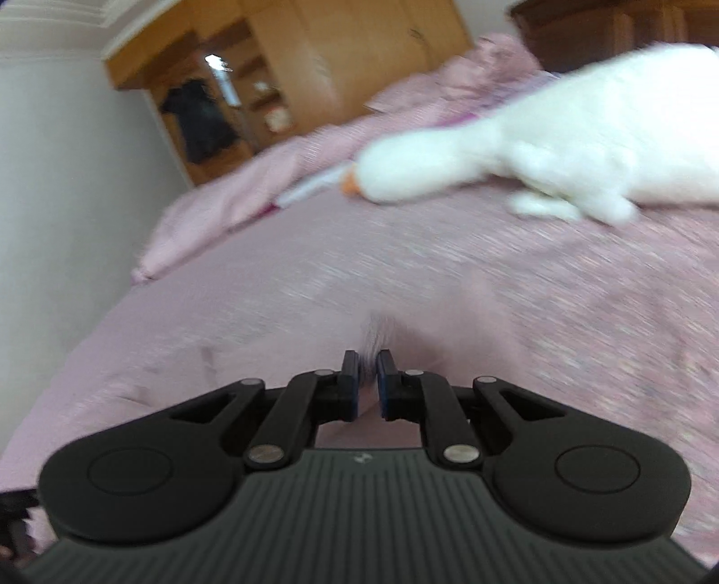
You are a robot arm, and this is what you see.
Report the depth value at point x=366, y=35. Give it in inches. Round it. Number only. 86
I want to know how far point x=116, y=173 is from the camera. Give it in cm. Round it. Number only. 222
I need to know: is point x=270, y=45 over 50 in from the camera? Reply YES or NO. YES
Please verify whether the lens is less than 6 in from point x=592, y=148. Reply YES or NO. NO
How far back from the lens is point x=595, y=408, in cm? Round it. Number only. 15
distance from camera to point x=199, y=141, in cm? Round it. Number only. 275
